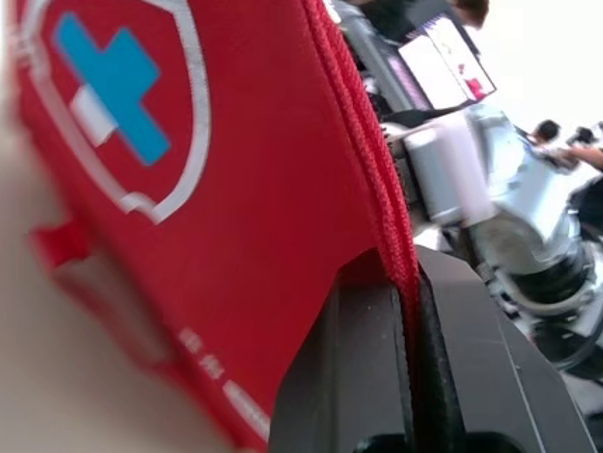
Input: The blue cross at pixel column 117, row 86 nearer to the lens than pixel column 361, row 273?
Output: No
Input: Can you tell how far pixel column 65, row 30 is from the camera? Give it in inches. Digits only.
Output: 6.1
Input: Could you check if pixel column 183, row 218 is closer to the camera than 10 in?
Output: Yes
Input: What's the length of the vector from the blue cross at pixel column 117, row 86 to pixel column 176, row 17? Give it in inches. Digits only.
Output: 1.7
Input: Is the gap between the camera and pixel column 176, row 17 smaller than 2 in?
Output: No
